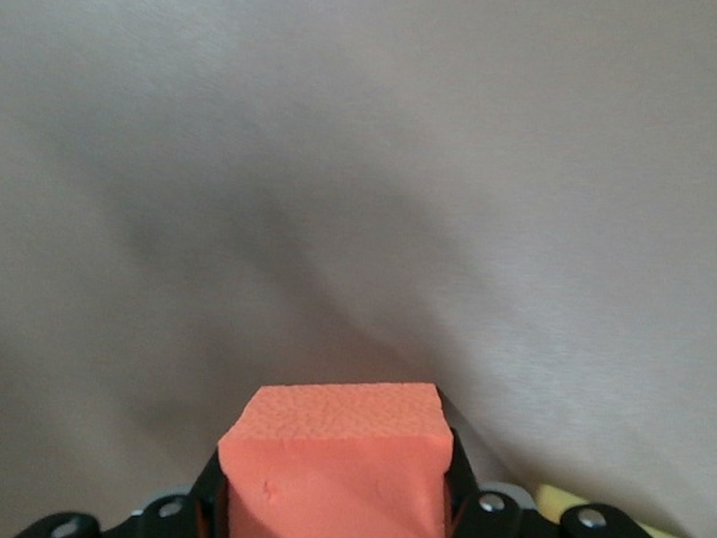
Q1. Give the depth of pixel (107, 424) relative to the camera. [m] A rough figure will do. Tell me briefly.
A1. The range from the camera to pixel (107, 424) is 0.19 meters.

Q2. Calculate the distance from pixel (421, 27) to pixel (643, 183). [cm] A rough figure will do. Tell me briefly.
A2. Pixel (421, 27) and pixel (643, 183) sit about 9 centimeters from each other.

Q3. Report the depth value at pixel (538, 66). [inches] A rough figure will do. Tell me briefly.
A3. From where the picture was taken, pixel (538, 66) is about 7 inches away.

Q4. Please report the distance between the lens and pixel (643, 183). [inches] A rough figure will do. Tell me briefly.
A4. The camera sees pixel (643, 183) at a depth of 7 inches.

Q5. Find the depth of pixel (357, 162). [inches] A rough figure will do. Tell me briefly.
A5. Looking through the camera, pixel (357, 162) is about 7 inches away.

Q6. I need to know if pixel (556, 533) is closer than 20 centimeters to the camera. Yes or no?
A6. yes

